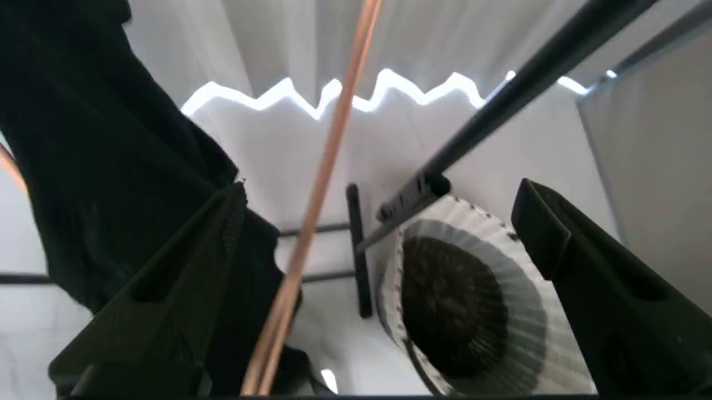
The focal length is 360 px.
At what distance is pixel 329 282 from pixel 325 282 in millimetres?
13

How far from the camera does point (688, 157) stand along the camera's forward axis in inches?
39.27

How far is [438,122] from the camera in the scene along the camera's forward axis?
4.032 feet

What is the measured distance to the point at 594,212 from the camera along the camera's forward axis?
1231 mm

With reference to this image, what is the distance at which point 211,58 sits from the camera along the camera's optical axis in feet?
3.653

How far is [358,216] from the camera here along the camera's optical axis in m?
1.108

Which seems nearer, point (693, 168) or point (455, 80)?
point (693, 168)

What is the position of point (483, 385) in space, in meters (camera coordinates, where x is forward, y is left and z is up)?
(0.863, -0.315, -0.448)

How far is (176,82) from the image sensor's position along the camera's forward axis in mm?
1103

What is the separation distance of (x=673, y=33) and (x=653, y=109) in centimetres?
21.0

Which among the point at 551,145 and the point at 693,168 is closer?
the point at 693,168

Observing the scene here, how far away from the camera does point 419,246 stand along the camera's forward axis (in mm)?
1009

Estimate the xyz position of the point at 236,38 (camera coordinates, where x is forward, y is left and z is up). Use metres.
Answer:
(1.058, 0.350, 0.485)

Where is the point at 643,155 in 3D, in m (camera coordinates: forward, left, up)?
(1.110, -0.912, 0.145)

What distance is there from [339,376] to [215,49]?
1.043m

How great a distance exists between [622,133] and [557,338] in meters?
0.804

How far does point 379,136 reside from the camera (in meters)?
1.190

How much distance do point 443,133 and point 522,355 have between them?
0.714 m

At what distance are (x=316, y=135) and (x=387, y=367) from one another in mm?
737

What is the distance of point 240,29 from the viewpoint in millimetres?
1025

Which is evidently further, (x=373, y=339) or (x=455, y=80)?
(x=455, y=80)
